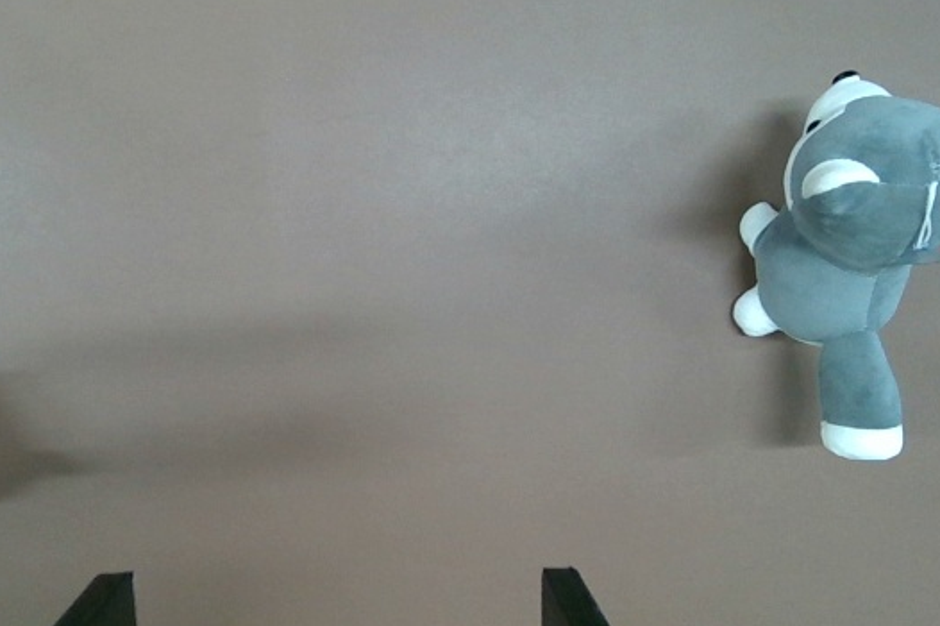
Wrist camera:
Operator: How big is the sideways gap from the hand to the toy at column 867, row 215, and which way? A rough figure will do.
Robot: Just about 32 cm right.
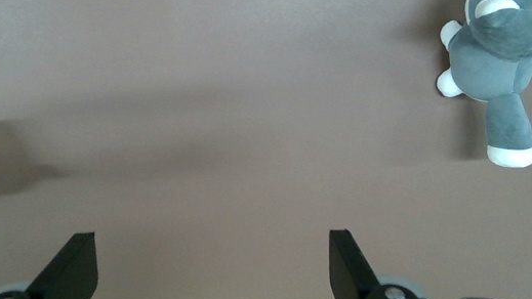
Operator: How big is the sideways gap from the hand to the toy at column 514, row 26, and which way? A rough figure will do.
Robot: Just about 32 cm right.
